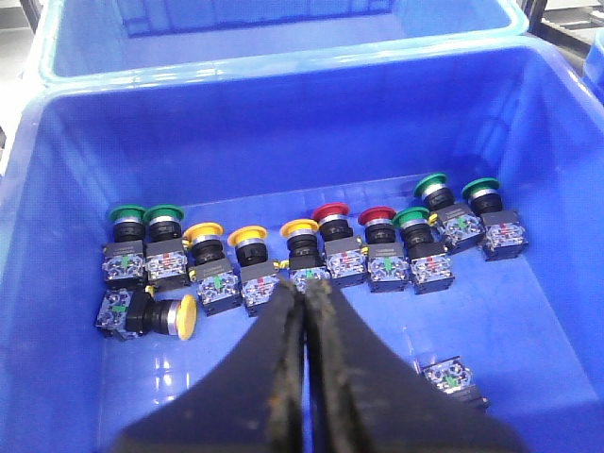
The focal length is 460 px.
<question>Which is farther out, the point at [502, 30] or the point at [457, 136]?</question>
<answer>the point at [457, 136]</answer>
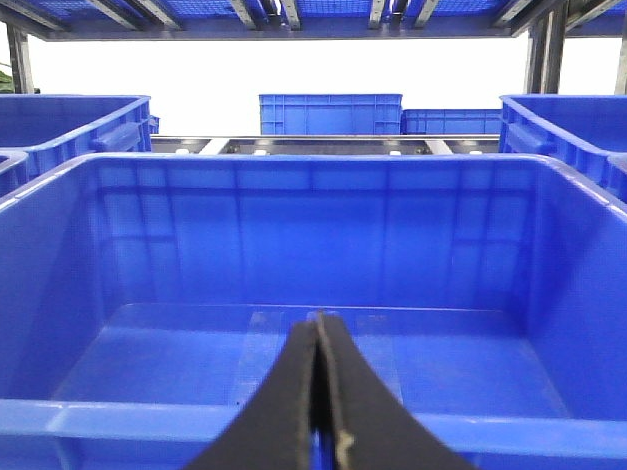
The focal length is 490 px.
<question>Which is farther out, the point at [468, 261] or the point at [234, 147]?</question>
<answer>the point at [234, 147]</answer>
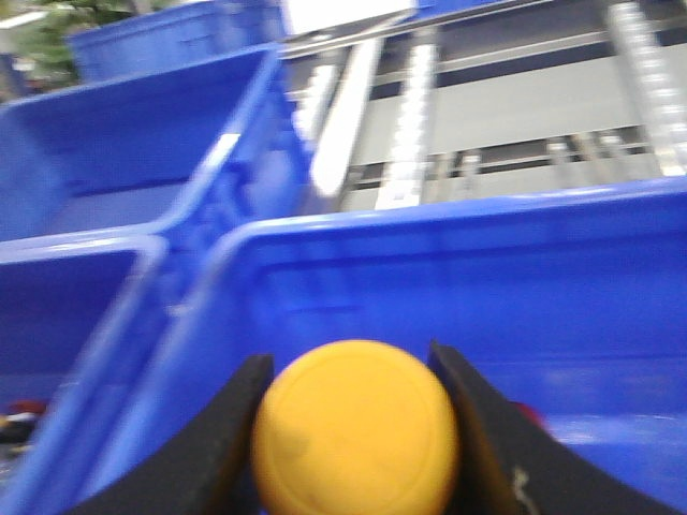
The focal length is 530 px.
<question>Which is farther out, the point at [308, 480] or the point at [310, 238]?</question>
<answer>the point at [310, 238]</answer>
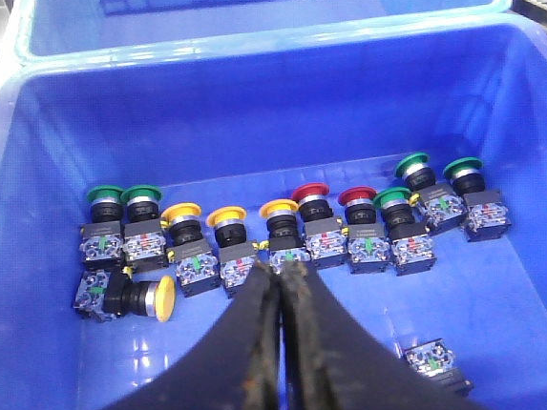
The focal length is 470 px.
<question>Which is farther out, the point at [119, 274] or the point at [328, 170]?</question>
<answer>the point at [328, 170]</answer>
